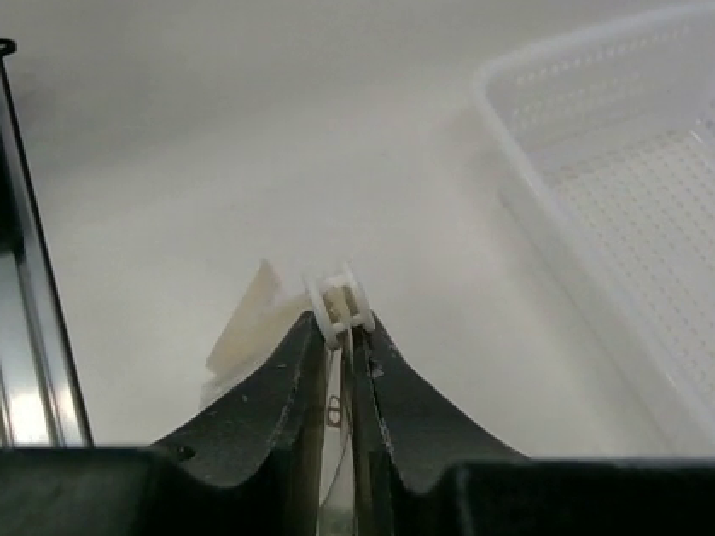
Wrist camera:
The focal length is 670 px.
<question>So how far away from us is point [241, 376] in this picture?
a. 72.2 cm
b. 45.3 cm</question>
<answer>b. 45.3 cm</answer>
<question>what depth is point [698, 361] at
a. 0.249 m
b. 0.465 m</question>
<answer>b. 0.465 m</answer>
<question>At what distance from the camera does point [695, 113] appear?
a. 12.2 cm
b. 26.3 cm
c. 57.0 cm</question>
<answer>c. 57.0 cm</answer>
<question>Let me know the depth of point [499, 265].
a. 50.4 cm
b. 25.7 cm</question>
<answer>a. 50.4 cm</answer>
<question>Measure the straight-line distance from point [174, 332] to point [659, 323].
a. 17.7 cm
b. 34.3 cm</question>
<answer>b. 34.3 cm</answer>
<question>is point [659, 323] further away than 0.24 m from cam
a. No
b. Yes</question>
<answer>b. Yes</answer>
